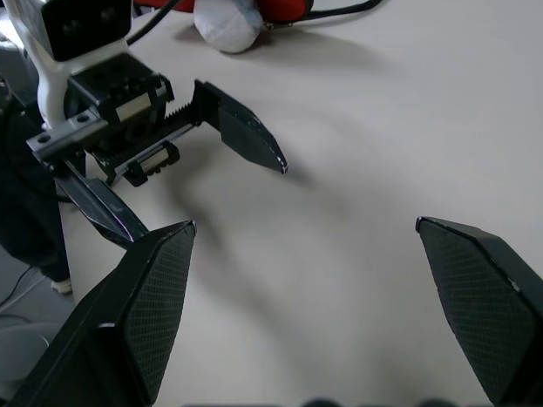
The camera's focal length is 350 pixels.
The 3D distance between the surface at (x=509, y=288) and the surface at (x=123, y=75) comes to 18 centimeters.
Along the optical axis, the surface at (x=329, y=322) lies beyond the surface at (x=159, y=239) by 8 centimeters.
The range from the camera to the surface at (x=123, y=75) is 17 centimeters.
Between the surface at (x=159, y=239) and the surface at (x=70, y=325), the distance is 3 centimeters.
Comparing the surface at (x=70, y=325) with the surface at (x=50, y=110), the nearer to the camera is the surface at (x=70, y=325).
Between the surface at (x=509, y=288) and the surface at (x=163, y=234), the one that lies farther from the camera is the surface at (x=163, y=234).
